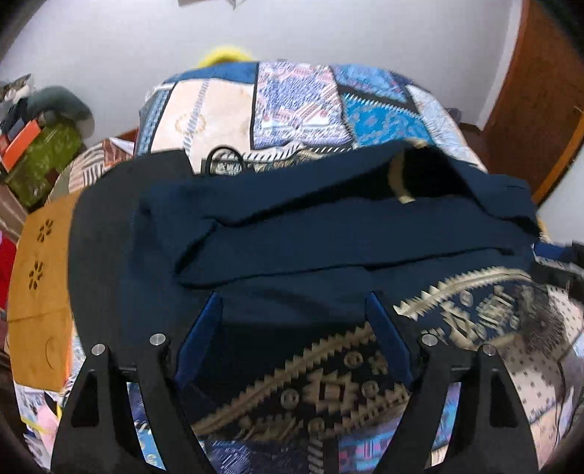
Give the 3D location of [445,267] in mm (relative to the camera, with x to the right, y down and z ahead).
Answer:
(114, 23, 139)

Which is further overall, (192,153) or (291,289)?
(192,153)

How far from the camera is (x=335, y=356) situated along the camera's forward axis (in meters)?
0.121

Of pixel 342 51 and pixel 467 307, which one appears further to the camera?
pixel 342 51

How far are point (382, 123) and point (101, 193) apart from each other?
0.476m

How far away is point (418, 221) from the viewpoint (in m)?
0.155

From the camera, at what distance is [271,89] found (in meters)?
0.390

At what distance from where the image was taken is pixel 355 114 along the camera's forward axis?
0.378 m

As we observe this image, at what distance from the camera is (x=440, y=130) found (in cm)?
41.7

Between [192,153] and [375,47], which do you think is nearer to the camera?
[192,153]

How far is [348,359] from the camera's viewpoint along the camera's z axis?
12.1 cm

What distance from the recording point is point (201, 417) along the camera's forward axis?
9.1cm

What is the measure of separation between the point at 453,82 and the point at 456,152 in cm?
141.1

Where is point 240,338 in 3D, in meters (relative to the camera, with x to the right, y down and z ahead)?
(-0.030, 0.059, 0.119)

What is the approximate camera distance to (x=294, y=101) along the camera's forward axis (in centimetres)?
37.5

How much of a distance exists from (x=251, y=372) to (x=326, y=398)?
49 mm

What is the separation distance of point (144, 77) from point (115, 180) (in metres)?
1.100

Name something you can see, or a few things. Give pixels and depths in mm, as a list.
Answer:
- navy garment (330,225): 148 mm
